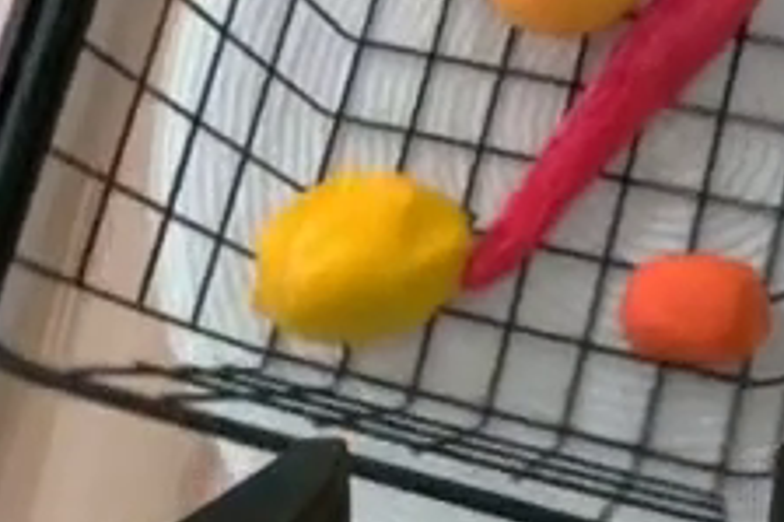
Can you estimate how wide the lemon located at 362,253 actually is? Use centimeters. About 6.4 centimeters.
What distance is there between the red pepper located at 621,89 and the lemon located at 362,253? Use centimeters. Somewhere around 9.3 centimeters.
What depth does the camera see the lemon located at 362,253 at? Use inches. Close to 13.3 inches.
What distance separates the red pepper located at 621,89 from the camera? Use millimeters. About 344 millimeters.
